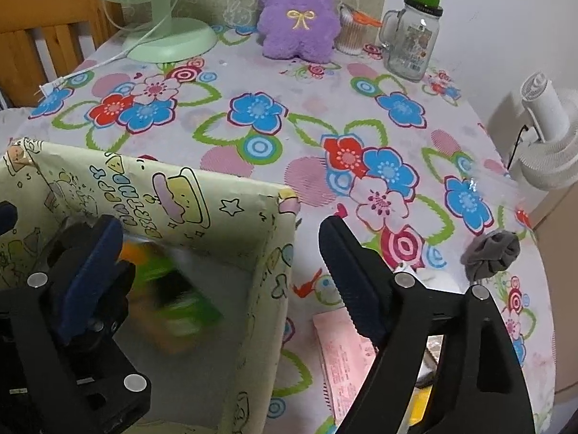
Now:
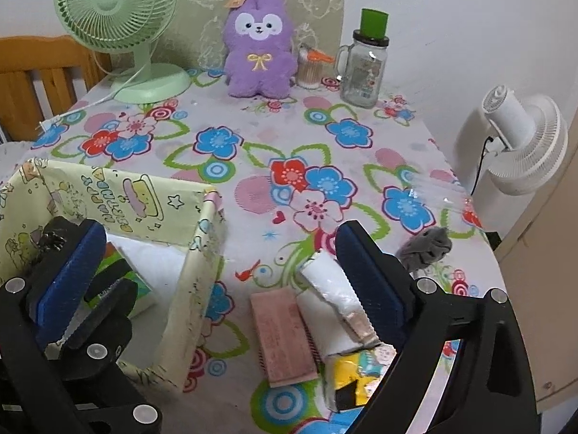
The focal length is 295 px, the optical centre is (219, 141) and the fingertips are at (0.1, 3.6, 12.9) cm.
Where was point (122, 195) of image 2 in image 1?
[149, 194]
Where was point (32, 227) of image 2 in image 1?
[26, 230]
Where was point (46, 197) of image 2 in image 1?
[43, 189]
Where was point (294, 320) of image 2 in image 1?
[365, 347]
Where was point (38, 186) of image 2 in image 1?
[31, 177]
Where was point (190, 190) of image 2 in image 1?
[255, 193]
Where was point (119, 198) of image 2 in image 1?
[145, 197]
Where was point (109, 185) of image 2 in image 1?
[130, 180]
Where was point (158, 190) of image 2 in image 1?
[207, 192]
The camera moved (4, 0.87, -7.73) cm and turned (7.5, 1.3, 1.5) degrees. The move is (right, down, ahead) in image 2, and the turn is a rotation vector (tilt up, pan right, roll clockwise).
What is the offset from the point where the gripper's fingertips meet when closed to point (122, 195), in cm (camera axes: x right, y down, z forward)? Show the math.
Same point in image 1: (149, 194)
Lens distortion: small
Without the rotation = (149, 194) rotated by (-7.5, -1.3, -1.5) degrees = (141, 238)
Disparity in y = 238 - 195 = 43 px
Pixels from centre = 238 - 141 = 97 px
Depth = (focal length × move down - pixels from centre × move ahead) / disparity = (295 × 0.87 - 97 × (-7.73)) / 43 = (256.65 - (-749.81)) / 43 = 1006.46 / 43 = 23.4 cm
Right of the camera ≈ -8.2 cm
Down from the camera ≈ 4.6 cm
From the fingertips = (right, down, depth) - fingertips = (-8.2, 4.6, 23.4) - (0.1, 3.6, 12.9) = (-8.3, 1.0, 10.5) cm
Between the fingers? no
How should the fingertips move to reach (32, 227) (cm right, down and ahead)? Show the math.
Same point in image 1: (26, 230)
Lens distortion: large, but it has little effect on this depth
Without the rotation = (26, 230) rotated by (-7.5, -1.3, -1.5) degrees = (9, 282)
Disparity in y = 282 - 227 = 55 px
Pixels from centre = 282 - 141 = 141 px
Depth = (focal length × move down - pixels from centre × move ahead) / disparity = (295 × 0.87 - 141 × (-7.73)) / 55 = (256.65 - (-1089.93)) / 55 = 1346.58 / 55 = 24.5 cm
Right of the camera ≈ -18.9 cm
Down from the camera ≈ 8.7 cm
From the fingertips = (right, down, depth) - fingertips = (-18.9, 8.7, 24.5) - (0.1, 3.6, 12.9) = (-19.0, 5.1, 11.6) cm
Between the fingers? no
